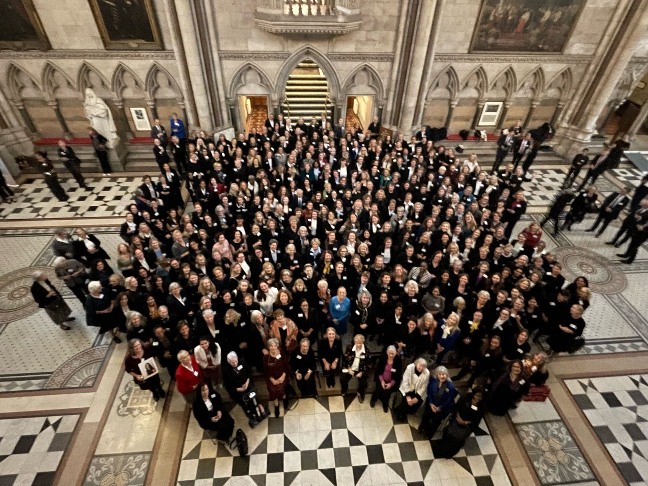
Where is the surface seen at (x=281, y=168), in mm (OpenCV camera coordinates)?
(-1268, -2239, 10539)

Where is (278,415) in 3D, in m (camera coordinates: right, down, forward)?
(-0.84, 3.17, 6.46)

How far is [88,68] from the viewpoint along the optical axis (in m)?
12.8

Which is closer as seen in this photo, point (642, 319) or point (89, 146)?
point (642, 319)

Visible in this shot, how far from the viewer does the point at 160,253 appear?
25.3 feet

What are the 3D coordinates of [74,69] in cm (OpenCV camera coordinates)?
(-900, -626, 1266)

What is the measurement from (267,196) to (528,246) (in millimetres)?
6590

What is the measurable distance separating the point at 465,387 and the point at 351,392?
228 centimetres

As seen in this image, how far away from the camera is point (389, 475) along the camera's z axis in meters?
5.77

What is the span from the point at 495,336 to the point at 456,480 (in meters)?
2.42

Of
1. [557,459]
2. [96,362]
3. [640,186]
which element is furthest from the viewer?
[640,186]

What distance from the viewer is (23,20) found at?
11672 millimetres

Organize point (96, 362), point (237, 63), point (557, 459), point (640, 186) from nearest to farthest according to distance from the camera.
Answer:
point (557, 459)
point (96, 362)
point (640, 186)
point (237, 63)

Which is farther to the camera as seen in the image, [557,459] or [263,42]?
[263,42]

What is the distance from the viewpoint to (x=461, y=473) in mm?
5836

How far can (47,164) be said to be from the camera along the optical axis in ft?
37.2

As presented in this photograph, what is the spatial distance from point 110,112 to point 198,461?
1289 centimetres

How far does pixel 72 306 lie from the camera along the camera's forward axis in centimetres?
832

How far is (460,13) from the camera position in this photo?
12805 mm

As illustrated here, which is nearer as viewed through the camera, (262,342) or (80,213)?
(262,342)

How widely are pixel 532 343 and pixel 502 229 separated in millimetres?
2613

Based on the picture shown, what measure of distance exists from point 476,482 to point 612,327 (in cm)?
547

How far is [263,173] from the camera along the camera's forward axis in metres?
9.81
